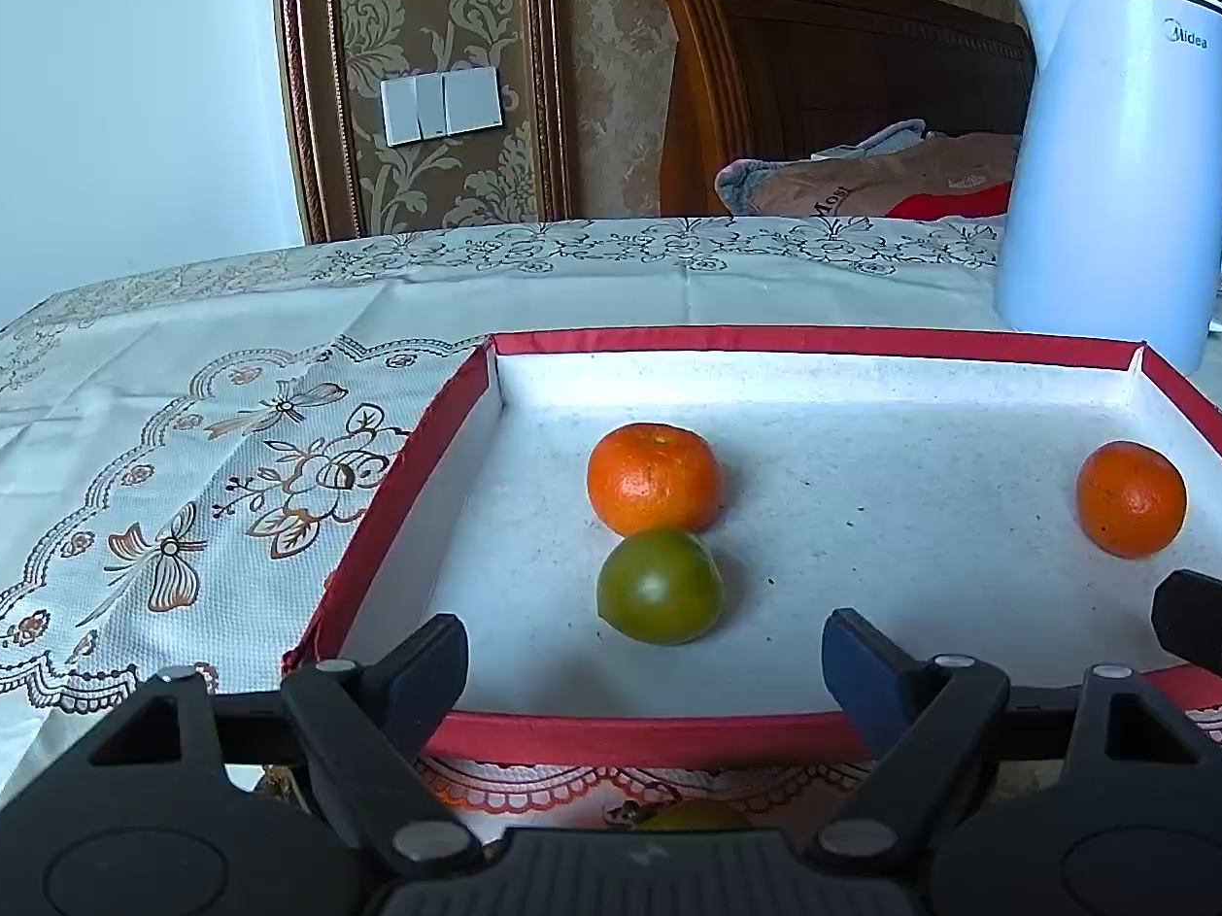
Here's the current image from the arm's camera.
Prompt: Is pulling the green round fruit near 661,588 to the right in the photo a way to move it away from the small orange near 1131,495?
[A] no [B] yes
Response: [A] no

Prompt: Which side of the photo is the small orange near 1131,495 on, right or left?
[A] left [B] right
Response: [B] right

